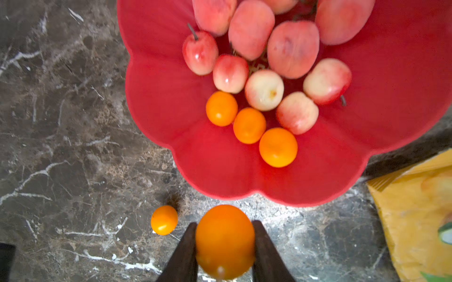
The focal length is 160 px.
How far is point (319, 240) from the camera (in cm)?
18.4
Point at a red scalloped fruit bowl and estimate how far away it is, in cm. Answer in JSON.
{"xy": [397, 56], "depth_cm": 11.6}
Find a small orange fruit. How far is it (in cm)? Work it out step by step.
Location: (222, 107)
Edge pixels: (215, 124), (227, 93)
Span in the image = √((227 − 215)² + (124 − 93)²) = 33 px
True span ≈ 3.1 cm
Distance from the camera = focal length × true span ÷ span in the image = 160 × 3.1 ÷ 33 = 15.0 cm
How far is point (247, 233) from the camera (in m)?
0.077
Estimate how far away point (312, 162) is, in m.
0.139
